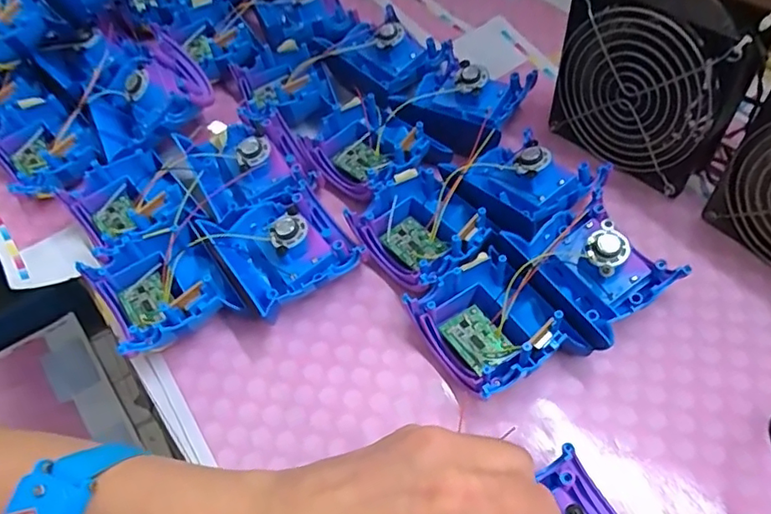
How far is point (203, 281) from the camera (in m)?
0.350
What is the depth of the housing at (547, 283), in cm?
35.2
